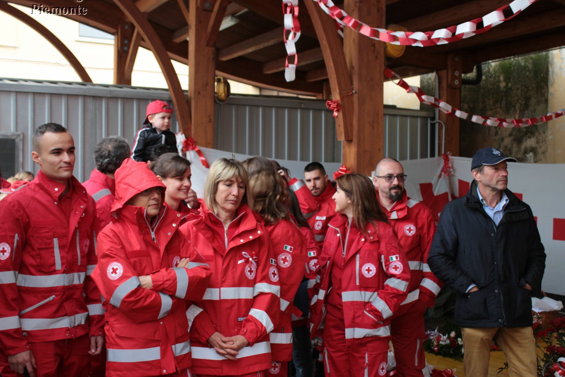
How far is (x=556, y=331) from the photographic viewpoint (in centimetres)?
477

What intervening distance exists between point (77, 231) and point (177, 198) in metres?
0.71

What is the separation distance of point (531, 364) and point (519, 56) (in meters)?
6.97

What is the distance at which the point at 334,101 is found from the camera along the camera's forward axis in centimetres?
494

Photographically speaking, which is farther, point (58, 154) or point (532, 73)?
point (532, 73)

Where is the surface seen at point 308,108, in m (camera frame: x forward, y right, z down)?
(8.91, 0.42, -1.28)

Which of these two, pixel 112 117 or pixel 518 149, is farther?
pixel 518 149

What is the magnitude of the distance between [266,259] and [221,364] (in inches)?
24.0

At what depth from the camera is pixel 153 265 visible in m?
2.90

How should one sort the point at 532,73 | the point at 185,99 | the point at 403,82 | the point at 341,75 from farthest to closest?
the point at 532,73 → the point at 185,99 → the point at 403,82 → the point at 341,75

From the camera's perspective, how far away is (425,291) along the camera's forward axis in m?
4.15

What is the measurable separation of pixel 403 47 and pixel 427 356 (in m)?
3.39

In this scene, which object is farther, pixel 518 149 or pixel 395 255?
pixel 518 149

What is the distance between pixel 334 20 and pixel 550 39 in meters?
4.80

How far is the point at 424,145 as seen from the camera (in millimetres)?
9888

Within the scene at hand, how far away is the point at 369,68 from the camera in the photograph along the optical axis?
4984mm

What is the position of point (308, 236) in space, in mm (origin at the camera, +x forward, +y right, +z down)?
(4008, 187, 343)

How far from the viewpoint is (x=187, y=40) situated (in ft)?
37.9

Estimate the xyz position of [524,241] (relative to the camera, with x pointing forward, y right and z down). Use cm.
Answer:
(361, 156, 34)

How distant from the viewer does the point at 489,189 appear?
3.67 metres

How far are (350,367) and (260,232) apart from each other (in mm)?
1150

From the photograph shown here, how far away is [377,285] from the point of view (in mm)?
3585

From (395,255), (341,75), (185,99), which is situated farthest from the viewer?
(185,99)
